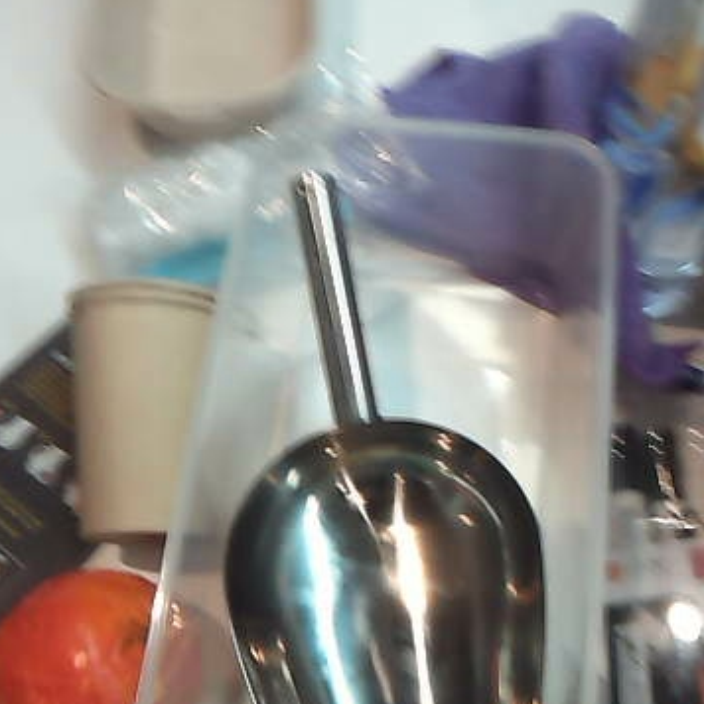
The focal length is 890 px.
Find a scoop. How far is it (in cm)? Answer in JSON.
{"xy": [385, 586], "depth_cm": 34.6}
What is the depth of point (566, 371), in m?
0.422
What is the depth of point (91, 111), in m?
0.474
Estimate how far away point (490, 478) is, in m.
0.340
